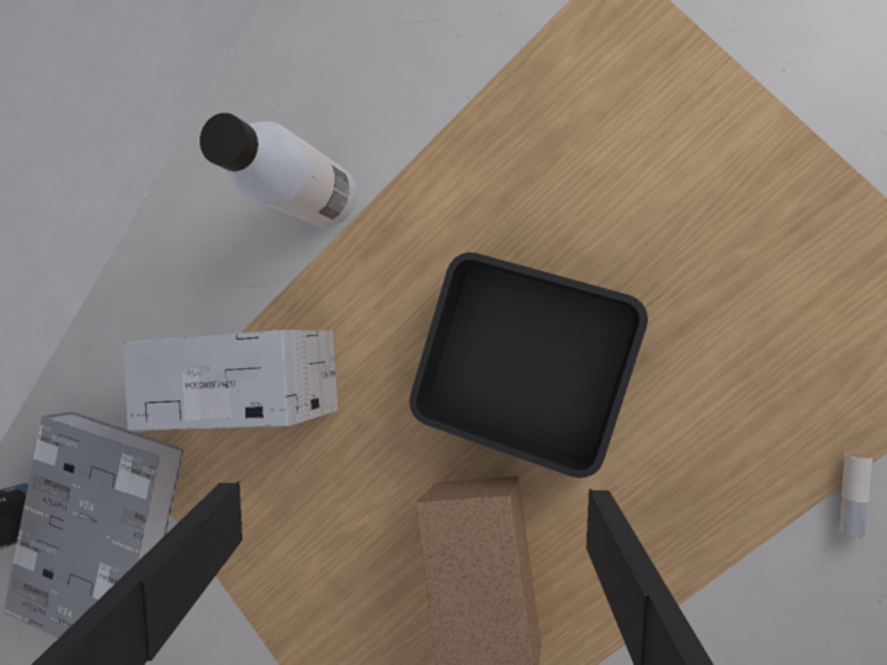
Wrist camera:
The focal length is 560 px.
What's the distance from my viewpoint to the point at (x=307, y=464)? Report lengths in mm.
458 millimeters

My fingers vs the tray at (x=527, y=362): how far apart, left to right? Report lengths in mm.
right: 58 millimeters

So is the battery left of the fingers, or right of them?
right

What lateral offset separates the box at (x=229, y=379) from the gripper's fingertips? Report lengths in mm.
left: 148 millimeters

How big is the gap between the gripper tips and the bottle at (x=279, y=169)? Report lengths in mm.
284 millimeters

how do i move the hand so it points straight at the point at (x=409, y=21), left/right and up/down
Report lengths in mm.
left: 32 millimeters, up: 229 millimeters

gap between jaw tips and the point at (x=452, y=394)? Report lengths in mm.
309 millimeters

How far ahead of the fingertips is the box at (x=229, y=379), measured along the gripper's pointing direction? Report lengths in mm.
259 millimeters

